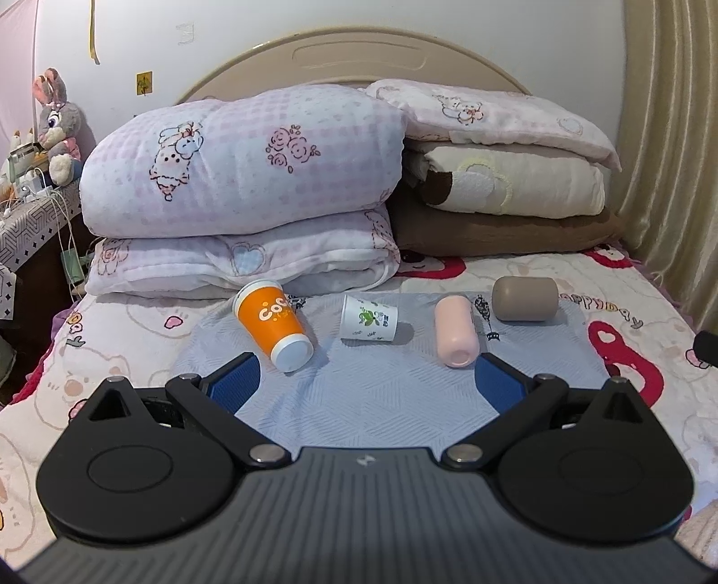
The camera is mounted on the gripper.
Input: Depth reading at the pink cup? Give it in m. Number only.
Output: 0.451
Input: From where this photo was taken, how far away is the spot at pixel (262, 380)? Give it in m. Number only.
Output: 0.447
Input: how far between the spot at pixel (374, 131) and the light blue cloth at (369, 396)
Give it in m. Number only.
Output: 0.399
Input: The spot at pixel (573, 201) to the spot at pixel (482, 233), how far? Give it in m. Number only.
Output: 0.254
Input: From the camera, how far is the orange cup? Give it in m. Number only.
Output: 0.454
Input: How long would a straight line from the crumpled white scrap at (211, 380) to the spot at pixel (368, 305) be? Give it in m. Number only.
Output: crumpled white scrap not found
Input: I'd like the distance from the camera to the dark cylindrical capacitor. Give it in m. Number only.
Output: not in frame
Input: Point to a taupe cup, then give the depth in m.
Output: (524, 299), 0.502 m
